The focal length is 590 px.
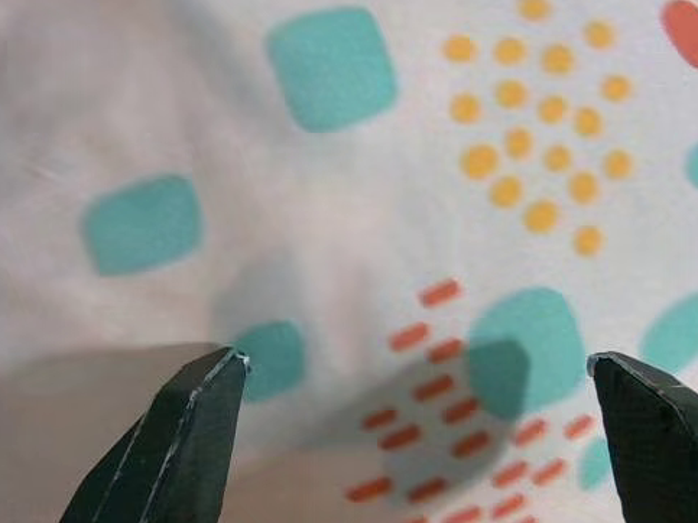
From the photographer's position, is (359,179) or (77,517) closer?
(77,517)

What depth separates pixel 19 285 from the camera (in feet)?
0.325

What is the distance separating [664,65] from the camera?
0.450 ft

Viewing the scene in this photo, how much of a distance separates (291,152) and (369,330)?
3.7 cm

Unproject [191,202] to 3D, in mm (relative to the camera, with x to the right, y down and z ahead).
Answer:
(-28, -10, 106)

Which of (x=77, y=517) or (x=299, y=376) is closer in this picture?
(x=77, y=517)

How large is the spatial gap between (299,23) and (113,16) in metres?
0.031

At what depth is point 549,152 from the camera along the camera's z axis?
4.81 inches

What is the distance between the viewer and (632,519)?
0.090 m

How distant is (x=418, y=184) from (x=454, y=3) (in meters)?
0.036

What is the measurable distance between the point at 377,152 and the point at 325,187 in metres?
0.012

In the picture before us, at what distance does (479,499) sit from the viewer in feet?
0.430

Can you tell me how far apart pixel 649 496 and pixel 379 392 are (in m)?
0.052

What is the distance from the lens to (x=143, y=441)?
3.11 inches

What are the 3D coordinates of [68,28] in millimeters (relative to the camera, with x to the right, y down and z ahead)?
(-48, -40, 104)

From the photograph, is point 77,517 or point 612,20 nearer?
point 77,517

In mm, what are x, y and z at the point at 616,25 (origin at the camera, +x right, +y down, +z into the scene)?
(61, -54, 132)

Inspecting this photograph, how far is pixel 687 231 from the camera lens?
13.3 cm

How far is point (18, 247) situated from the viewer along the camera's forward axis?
10.0 centimetres

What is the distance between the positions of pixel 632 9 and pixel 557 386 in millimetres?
90

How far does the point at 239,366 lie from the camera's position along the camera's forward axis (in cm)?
11.1
